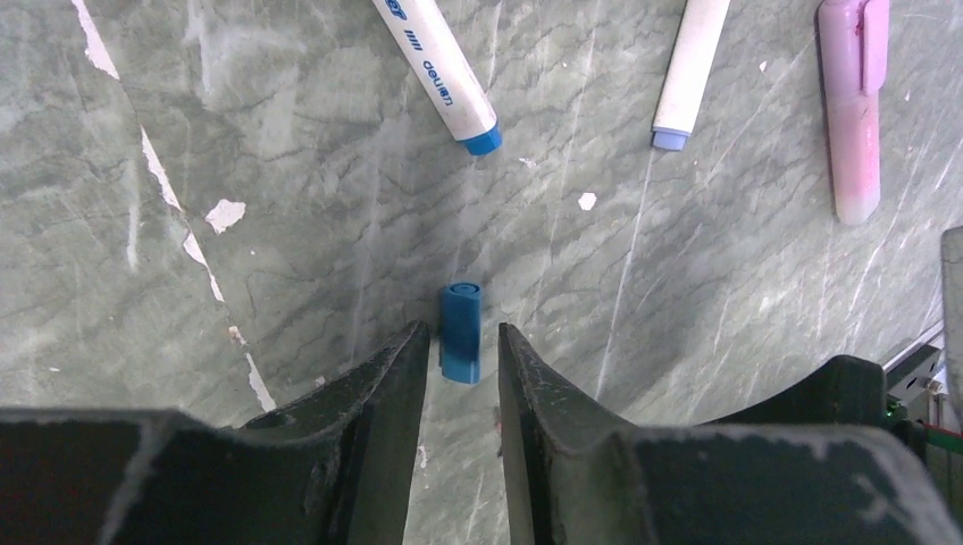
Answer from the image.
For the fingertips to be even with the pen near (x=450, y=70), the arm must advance 3 centimeters.
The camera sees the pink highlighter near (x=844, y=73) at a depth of 21 centimeters.
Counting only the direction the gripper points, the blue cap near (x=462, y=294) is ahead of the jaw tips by 1 centimeter.
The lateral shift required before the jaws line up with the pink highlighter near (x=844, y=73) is 16 centimeters right.
